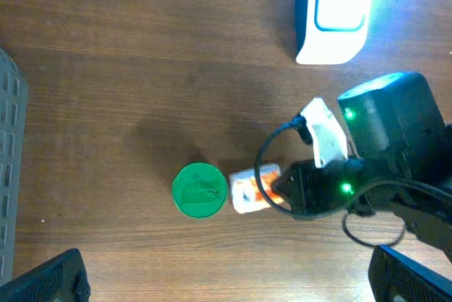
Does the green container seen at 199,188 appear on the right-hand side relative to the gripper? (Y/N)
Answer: N.
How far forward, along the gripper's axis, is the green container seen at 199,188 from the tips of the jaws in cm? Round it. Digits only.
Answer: 22
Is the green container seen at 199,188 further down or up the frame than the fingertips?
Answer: Up.
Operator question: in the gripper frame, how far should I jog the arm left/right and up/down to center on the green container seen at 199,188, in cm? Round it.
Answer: left: 3, down: 11
